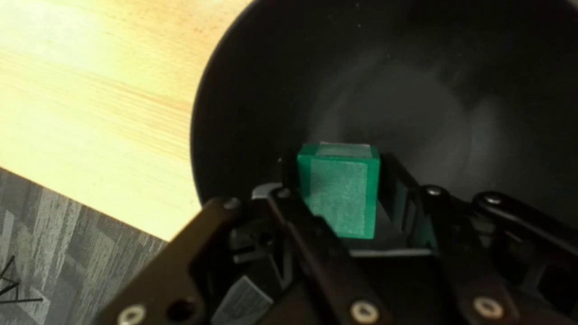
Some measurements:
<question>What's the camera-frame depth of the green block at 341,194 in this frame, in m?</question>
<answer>~0.153 m</answer>
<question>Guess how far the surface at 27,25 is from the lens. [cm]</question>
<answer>~26.2 cm</answer>
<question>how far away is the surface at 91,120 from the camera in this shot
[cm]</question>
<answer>~27.0 cm</answer>
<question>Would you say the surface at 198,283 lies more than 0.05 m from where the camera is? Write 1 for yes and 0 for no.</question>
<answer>1</answer>
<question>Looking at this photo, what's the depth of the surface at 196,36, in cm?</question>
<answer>~21.5 cm</answer>
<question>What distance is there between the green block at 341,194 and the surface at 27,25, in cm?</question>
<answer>~28.4 cm</answer>
